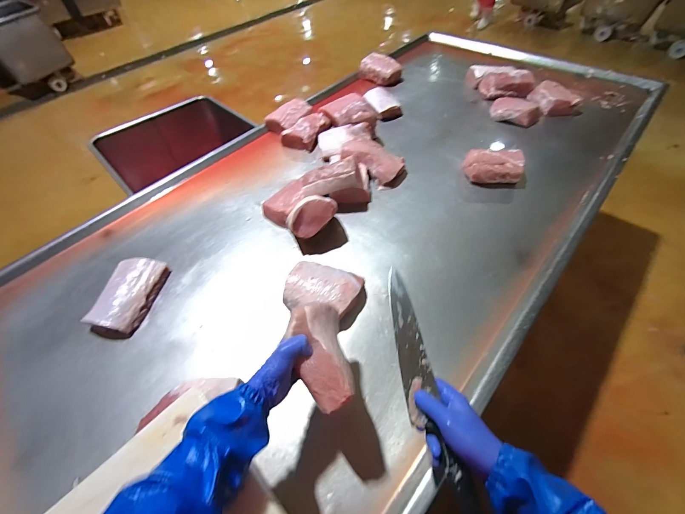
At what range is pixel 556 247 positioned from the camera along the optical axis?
2.495 feet

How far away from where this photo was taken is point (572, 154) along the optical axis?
39.68 inches

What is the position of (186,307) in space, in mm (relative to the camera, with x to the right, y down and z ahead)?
(-380, 123, 733)

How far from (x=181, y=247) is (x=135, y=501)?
0.663 m

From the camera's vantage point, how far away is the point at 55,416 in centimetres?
60.6

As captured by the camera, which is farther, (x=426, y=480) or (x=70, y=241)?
(x=70, y=241)

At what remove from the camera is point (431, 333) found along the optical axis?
0.675 m

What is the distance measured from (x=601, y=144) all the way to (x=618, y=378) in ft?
3.069

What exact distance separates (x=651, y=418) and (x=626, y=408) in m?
0.077

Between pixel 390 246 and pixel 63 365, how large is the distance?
2.656ft

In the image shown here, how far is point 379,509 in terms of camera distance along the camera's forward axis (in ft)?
1.608

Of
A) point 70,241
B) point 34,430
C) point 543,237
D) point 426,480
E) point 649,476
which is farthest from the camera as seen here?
point 649,476

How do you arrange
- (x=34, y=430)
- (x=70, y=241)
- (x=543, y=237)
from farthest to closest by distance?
(x=70, y=241)
(x=543, y=237)
(x=34, y=430)

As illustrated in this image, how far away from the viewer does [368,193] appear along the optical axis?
0.910 metres

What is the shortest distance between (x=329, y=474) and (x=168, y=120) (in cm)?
177.2

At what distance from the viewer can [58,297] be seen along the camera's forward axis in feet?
2.519

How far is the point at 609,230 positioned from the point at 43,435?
231.0cm

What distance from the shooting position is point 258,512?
1.266ft

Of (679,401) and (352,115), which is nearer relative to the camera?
(352,115)

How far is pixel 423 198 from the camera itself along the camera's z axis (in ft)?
3.054

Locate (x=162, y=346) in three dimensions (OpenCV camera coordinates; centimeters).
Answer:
(-40.4, 20.1, 67.5)

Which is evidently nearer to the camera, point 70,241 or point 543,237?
point 543,237

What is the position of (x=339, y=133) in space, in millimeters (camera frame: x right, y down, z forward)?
(-10, -427, 1041)
